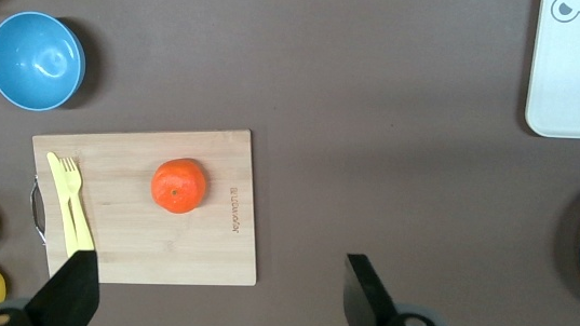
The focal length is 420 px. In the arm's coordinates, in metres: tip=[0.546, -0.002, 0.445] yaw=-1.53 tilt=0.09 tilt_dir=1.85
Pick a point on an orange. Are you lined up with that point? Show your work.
Orange: pixel (178, 184)
Spot straight below the gripper: (269, 127)
Error right in the picture ≈ -0.120 m
Error up in the picture ≈ -0.065 m
Picture right, in the arm's axes = (cos(yaw), sin(yaw)) = (cos(-1.53), sin(-1.53)) = (0.041, -0.999)
Picture up, in the arm's axes = (-sin(yaw), cos(yaw)) = (0.999, 0.041)
Move = error right × picture right + error up × picture up = -0.120 × (0.041, -0.999) + (-0.065) × (0.999, 0.041) = (-0.070, 0.117) m
Goal = tip + move = (0.546, -0.002) + (-0.070, 0.117) = (0.476, 0.115) m
Length of the move = √((-0.070)² + 0.117²) = 0.136 m
Lined up (within 0.02 m)? 0.136 ≥ 0.02, so no
